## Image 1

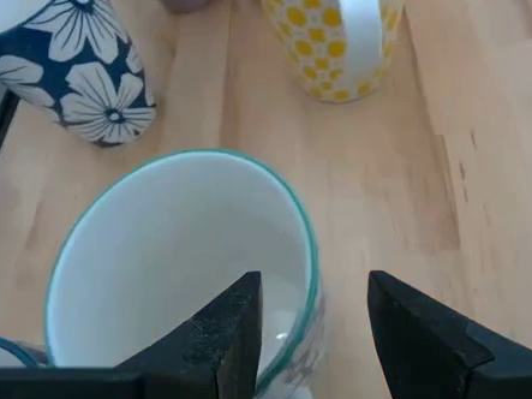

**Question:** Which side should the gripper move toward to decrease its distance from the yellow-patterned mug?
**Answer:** Right.

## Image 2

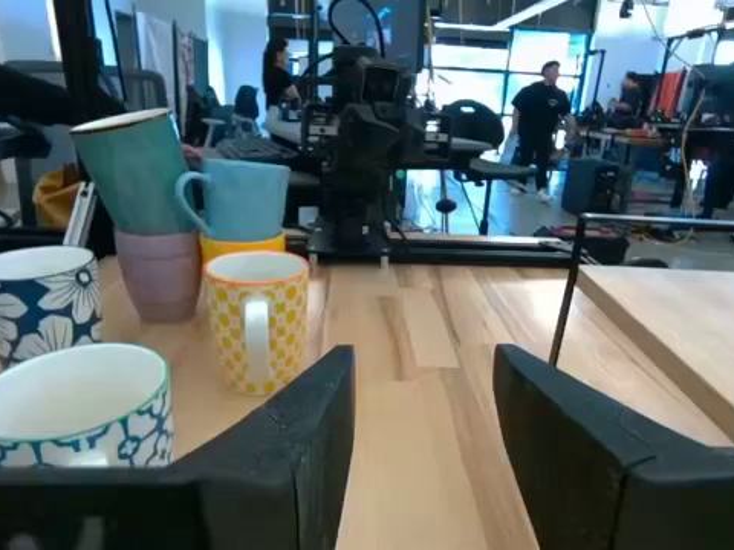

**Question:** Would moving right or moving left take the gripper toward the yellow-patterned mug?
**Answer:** Left.

